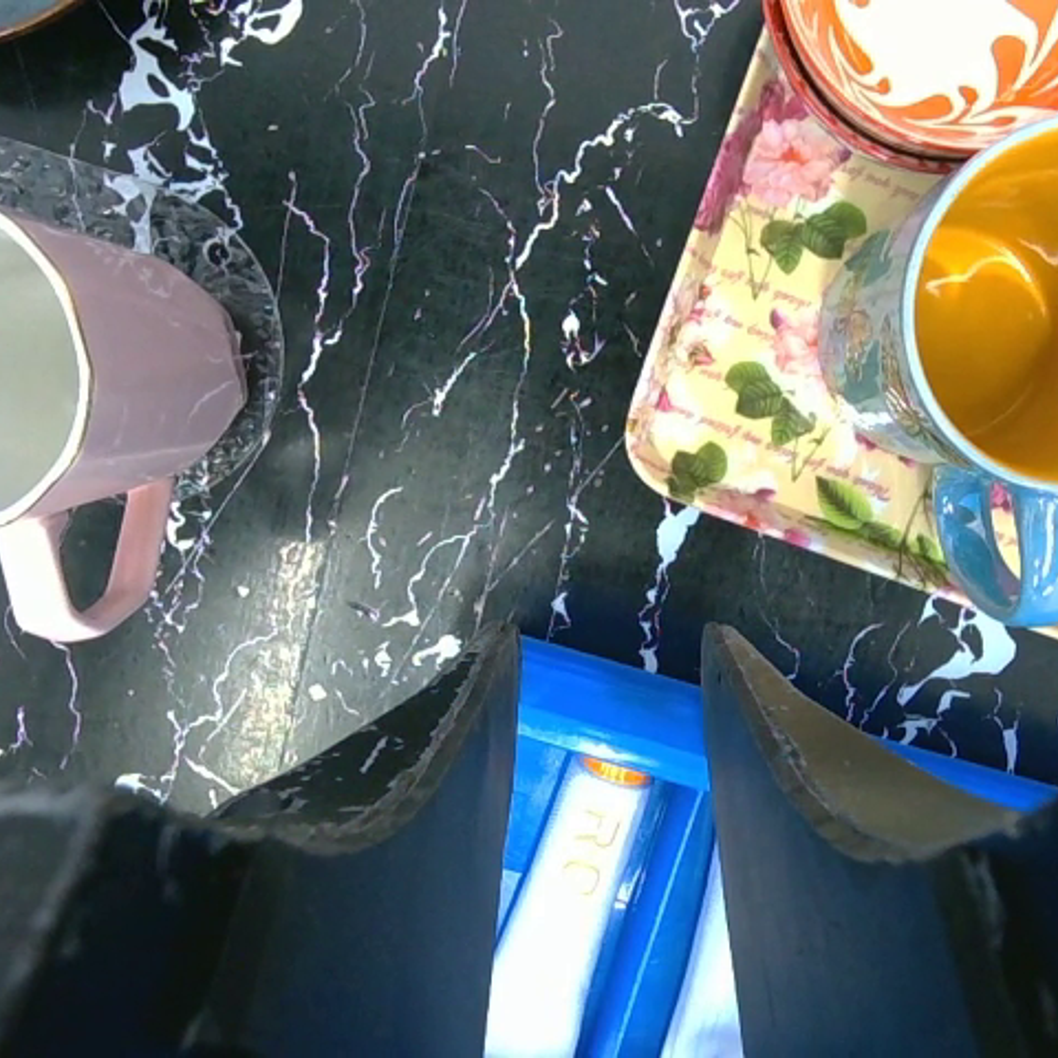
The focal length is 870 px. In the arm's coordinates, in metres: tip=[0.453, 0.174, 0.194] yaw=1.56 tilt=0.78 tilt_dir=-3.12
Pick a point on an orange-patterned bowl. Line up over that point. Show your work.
Orange-patterned bowl: at (931, 76)
Where the gripper would land: (633, 545)
Offset right in the image: about 0.096 m
Offset up in the image: about 0.153 m
Image right, in the arm's axes = (cos(yaw), sin(yaw)) = (cos(1.56), sin(1.56)) = (0.011, 1.000)
Image up, in the arm's axes = (-sin(yaw), cos(yaw)) = (-1.000, 0.011)
Move = offset right * image right + offset up * image up = 0.096 * (0.011, 1.000) + 0.153 * (-1.000, 0.011) = (-0.152, 0.098) m
Target = tip + move = (0.453, 0.174) + (-0.152, 0.098) = (0.301, 0.272) m
Distance to move = sqrt((-0.152)^2 + 0.098^2) = 0.181 m
Lined up before the move (within 0.02 m)? 0.181 >= 0.02, so no
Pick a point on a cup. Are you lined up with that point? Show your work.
Cup: at (1048, 336)
Where the gripper would land: (633, 545)
Offset right in the image: about 0.143 m
Offset up in the image: about 0.074 m
Image right, in the arm's axes = (cos(yaw), sin(yaw)) = (cos(1.56), sin(1.56)) = (0.011, 1.000)
Image up, in the arm's axes = (-sin(yaw), cos(yaw)) = (-1.000, 0.011)
Move = offset right * image right + offset up * image up = 0.143 * (0.011, 1.000) + 0.074 * (-1.000, 0.011) = (-0.072, 0.144) m
Target = tip + move = (0.453, 0.174) + (-0.072, 0.144) = (0.381, 0.318) m
Distance to move = sqrt((-0.072)^2 + 0.144^2) = 0.161 m
Lined up (within 0.02 m)? 0.161 >= 0.02, so no
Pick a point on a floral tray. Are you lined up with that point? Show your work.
Floral tray: at (735, 430)
Where the gripper would land: (633, 545)
Offset right in the image: about 0.038 m
Offset up in the image: about 0.042 m
Image right, in the arm's axes = (cos(yaw), sin(yaw)) = (cos(1.56), sin(1.56)) = (0.011, 1.000)
Image up, in the arm's axes = (-sin(yaw), cos(yaw)) = (-1.000, 0.011)
Move = offset right * image right + offset up * image up = 0.038 * (0.011, 1.000) + 0.042 * (-1.000, 0.011) = (-0.042, 0.038) m
Target = tip + move = (0.453, 0.174) + (-0.042, 0.038) = (0.411, 0.212) m
Distance to move = sqrt((-0.042)^2 + 0.038^2) = 0.057 m
Lined up (within 0.02 m)? 0.057 >= 0.02, so no
